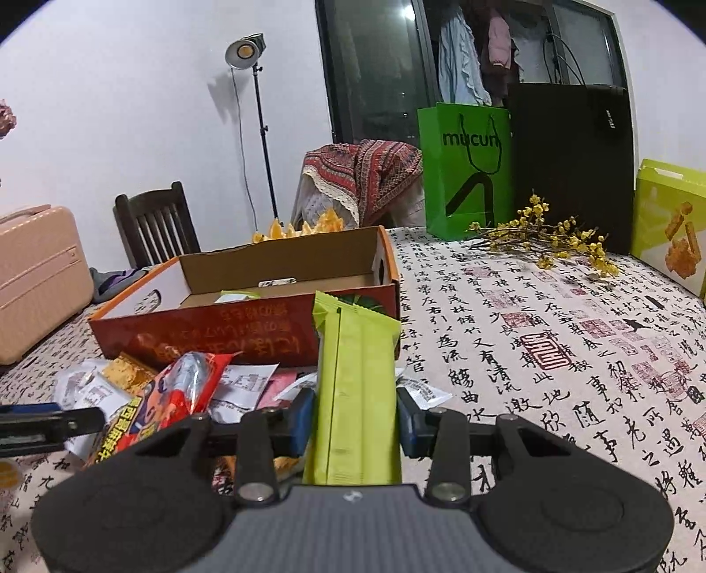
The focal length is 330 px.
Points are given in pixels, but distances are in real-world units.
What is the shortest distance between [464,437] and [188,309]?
25.3 centimetres

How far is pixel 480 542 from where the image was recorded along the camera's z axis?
4.1 cm

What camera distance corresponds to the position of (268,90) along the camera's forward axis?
1504 millimetres

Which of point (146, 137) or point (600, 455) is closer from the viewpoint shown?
point (600, 455)

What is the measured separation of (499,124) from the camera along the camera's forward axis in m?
0.52

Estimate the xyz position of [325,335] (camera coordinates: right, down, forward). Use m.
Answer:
(-0.013, 0.008, 0.154)

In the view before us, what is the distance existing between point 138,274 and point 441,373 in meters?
0.76

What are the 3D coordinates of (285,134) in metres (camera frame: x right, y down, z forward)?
(-0.395, -1.066, 1.657)

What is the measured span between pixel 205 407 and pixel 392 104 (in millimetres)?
2149

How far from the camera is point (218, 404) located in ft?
0.73

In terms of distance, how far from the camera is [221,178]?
62.36 inches

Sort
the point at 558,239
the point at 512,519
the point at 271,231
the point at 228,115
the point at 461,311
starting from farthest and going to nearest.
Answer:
the point at 228,115 > the point at 271,231 > the point at 558,239 > the point at 461,311 > the point at 512,519

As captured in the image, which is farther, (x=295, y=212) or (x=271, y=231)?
(x=295, y=212)

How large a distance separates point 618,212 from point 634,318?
11.95 inches

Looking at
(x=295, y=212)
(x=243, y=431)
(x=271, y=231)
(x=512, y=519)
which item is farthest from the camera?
(x=295, y=212)

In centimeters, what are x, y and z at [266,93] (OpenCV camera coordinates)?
(-50.1, -128.9, 150.6)

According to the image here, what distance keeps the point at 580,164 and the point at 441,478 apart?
2.102 ft

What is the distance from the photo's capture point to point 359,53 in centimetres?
159.0

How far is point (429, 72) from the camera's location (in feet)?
5.27

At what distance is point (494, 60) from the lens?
181.7cm

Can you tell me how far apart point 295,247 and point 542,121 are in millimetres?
516

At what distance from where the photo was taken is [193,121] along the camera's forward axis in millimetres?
1250

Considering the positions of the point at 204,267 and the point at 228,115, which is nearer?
the point at 204,267
